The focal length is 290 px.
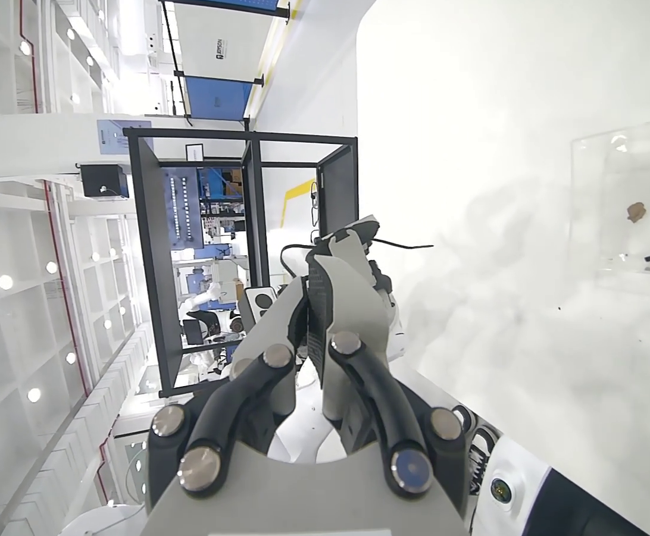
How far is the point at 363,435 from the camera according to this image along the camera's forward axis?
0.08m

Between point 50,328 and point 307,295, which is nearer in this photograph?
point 307,295

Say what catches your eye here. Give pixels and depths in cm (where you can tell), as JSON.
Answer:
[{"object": "zip tie", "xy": [409, 245]}, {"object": "table", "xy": [479, 97], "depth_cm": 30.2}, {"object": "clear plastic sheet", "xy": [628, 184]}]

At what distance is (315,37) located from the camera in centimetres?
183.5

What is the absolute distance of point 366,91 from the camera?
1.679ft

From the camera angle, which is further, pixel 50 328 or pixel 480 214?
pixel 50 328

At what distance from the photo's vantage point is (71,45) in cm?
346.6

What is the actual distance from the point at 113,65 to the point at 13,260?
10.612ft

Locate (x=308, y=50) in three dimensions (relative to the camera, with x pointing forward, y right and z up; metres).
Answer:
(1.968, -0.128, 1.601)

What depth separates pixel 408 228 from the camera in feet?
1.48

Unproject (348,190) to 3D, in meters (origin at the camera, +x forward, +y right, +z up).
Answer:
(1.000, 0.079, 0.272)

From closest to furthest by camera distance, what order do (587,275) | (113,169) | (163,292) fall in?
(587,275) < (163,292) < (113,169)

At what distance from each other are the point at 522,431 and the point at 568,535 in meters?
0.36

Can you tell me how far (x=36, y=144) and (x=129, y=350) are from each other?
3.45 m

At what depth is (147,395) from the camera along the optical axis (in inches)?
172.17

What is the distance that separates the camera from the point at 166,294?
916mm

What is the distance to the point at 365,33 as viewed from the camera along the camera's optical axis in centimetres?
49.7

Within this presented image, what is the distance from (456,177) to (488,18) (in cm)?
17.2
